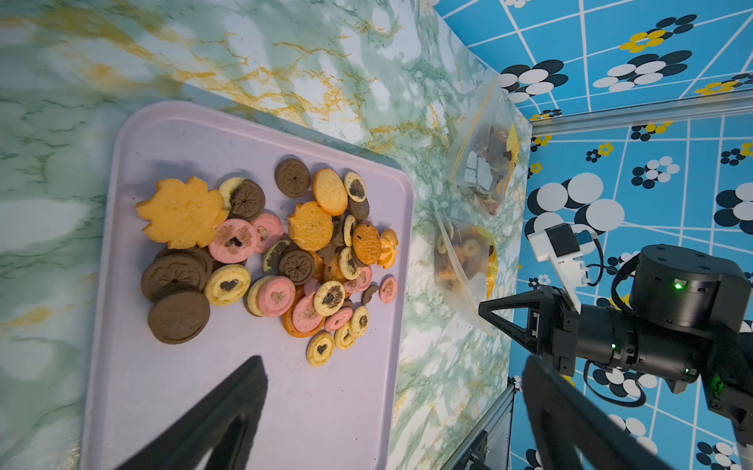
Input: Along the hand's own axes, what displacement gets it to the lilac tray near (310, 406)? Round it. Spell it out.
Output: eight centimetres to the left, then nineteen centimetres down, then ten centimetres forward
